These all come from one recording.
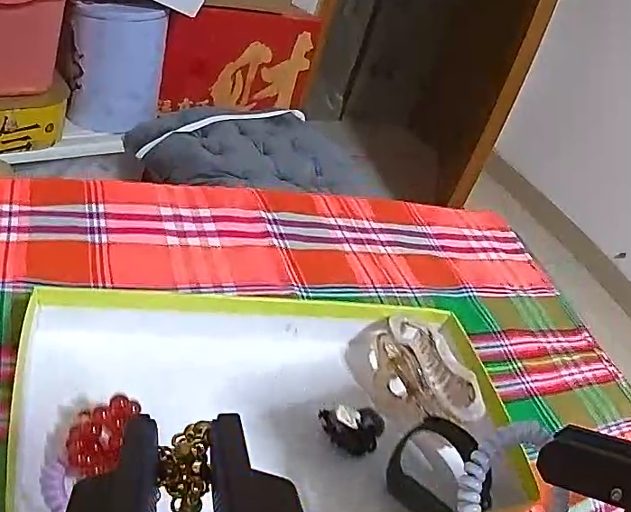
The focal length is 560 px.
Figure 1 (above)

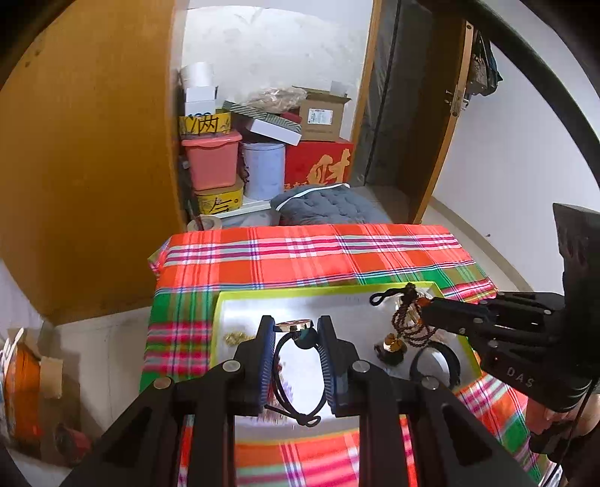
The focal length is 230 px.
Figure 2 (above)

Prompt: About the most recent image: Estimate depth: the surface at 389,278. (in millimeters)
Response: 321mm

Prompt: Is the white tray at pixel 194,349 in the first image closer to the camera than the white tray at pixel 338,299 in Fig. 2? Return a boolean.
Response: false

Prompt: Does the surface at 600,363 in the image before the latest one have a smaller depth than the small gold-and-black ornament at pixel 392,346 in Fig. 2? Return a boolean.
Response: false

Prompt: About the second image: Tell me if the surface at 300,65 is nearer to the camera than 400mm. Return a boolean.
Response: false

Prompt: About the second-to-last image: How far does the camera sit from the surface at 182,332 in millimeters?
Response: 320mm

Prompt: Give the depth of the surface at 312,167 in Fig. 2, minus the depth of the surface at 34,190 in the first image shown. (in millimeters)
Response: 694mm

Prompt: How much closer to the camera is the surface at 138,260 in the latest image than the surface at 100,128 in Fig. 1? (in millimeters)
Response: 383mm

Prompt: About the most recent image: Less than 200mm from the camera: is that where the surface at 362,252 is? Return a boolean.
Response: false

